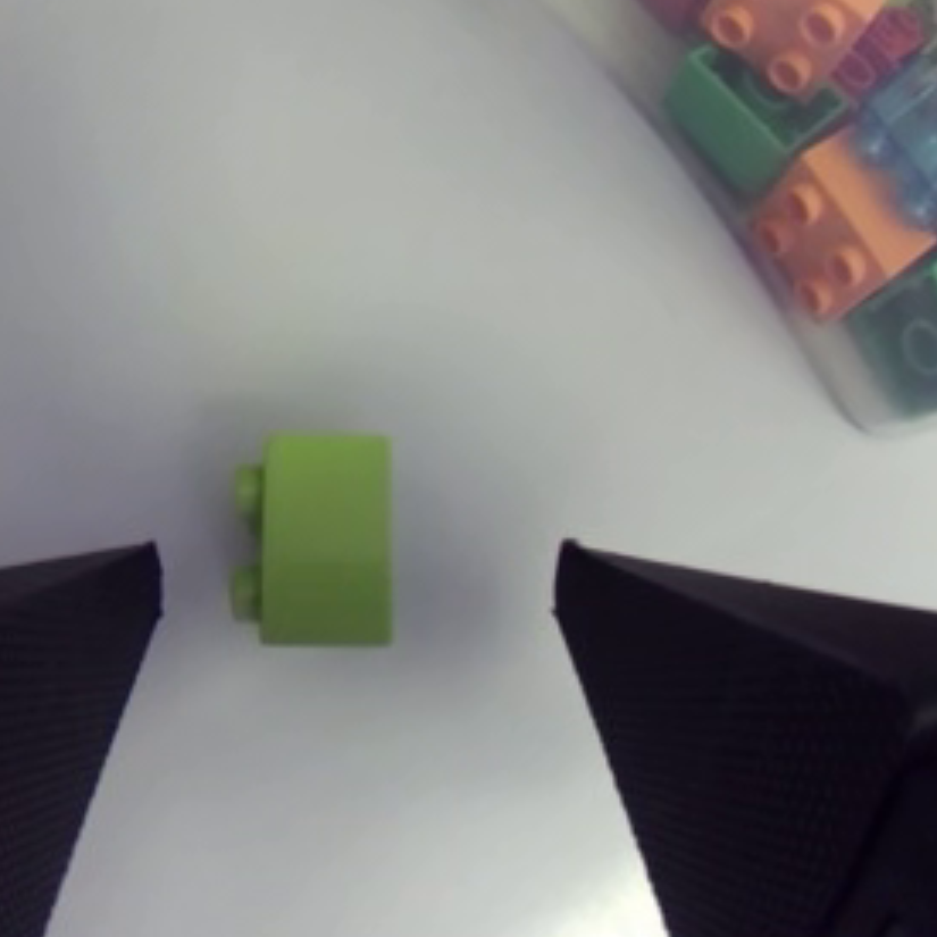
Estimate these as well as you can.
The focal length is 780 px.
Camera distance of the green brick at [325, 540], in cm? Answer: 11 centimeters
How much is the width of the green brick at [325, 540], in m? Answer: 0.02 meters
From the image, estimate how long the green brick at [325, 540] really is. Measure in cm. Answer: 3 centimeters
